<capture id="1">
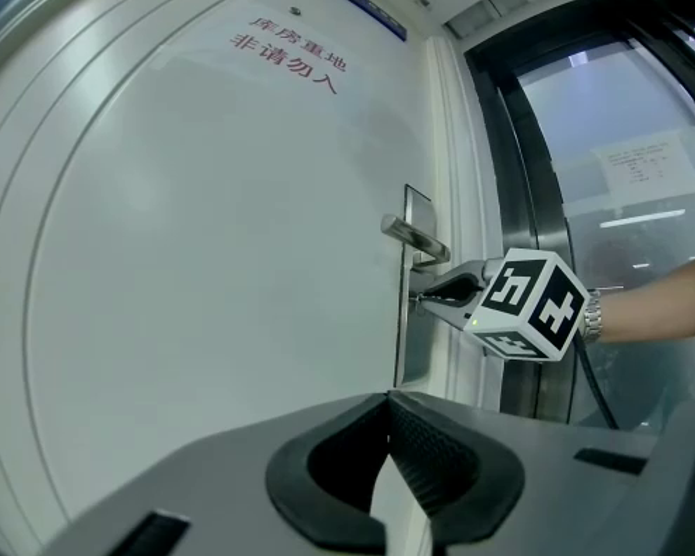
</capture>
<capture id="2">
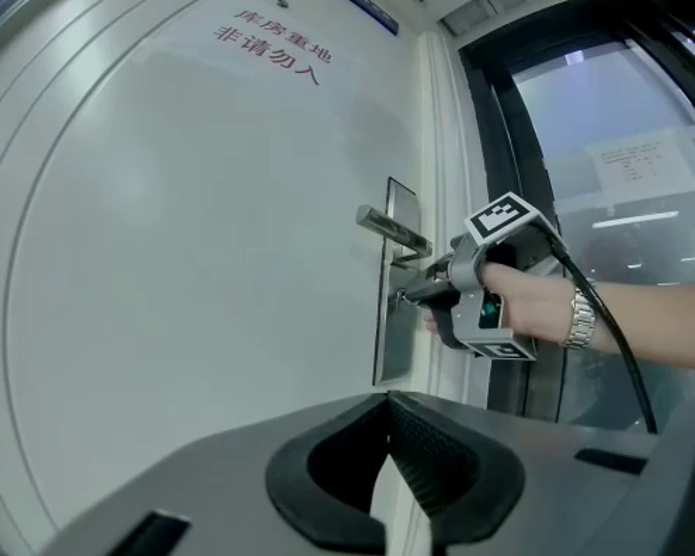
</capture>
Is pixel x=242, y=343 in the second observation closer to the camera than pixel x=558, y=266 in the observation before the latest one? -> No
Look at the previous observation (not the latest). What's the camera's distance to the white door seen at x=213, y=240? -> Around 19.0 cm
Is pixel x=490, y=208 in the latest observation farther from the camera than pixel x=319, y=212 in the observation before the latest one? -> No
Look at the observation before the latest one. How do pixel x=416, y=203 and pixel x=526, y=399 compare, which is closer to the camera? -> Pixel x=416, y=203
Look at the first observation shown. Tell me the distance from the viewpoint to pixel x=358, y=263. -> Around 27.3 cm
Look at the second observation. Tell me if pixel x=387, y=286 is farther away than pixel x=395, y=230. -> Yes
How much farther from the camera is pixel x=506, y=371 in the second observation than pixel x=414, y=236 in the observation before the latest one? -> 22.5 cm
